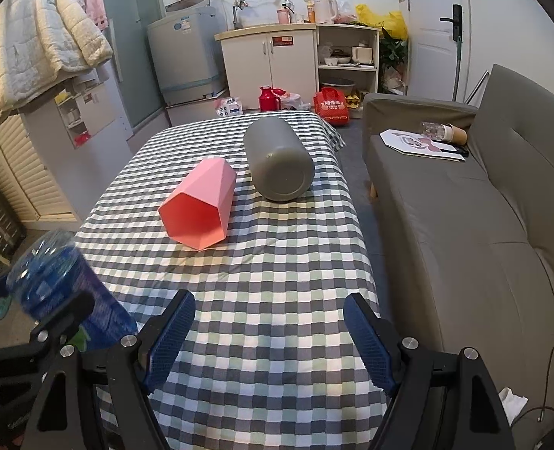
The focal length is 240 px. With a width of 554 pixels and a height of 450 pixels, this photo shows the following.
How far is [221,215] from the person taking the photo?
0.207 m

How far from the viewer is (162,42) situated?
4.072ft

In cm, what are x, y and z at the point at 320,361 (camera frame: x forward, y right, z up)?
(14.2, 3.1, -9.4)

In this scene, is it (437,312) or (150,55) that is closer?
(437,312)

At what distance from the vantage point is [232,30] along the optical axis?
131.7 centimetres

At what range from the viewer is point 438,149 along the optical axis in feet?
2.350

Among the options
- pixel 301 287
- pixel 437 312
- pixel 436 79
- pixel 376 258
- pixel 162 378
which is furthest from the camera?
pixel 436 79

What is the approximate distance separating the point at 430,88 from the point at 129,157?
2.127 meters

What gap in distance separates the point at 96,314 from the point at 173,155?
33.9 centimetres

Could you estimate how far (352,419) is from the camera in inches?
4.29

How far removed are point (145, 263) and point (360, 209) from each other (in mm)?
891

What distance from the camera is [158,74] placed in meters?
1.450

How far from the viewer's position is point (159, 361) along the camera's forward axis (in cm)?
6.6

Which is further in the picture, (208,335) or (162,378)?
(208,335)

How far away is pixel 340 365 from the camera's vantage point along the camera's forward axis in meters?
0.137

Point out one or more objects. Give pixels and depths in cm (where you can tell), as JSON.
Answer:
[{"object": "pink hexagonal cup", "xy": [198, 208], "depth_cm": 19.7}, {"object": "table", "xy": [282, 280], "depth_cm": 19.4}, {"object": "grey sofa", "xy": [480, 212]}, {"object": "grey cylinder", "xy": [278, 162], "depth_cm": 22.8}]

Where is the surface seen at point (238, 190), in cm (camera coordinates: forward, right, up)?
(28.7, -4.8, 4.3)

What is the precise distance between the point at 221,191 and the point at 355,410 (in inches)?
8.33
